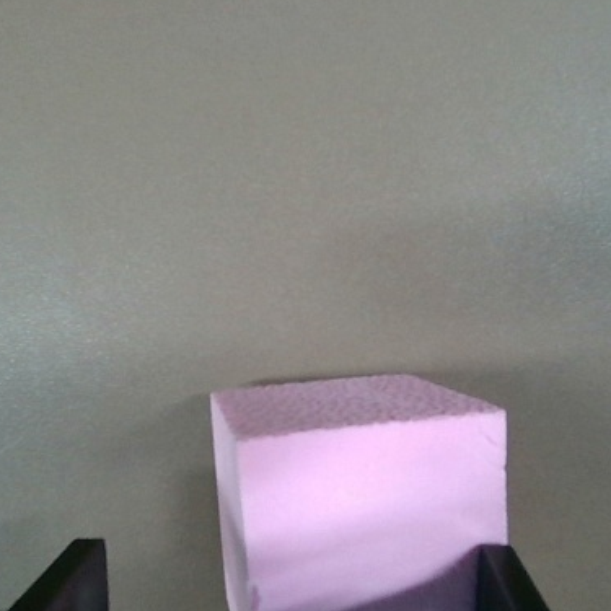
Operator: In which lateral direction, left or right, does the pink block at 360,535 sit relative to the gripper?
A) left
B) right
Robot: B
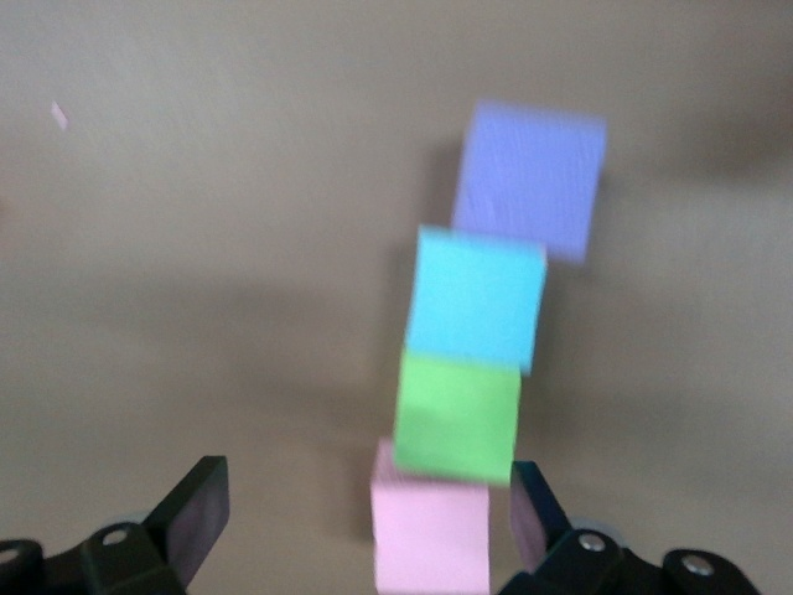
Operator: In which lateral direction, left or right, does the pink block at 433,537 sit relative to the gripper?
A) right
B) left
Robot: A
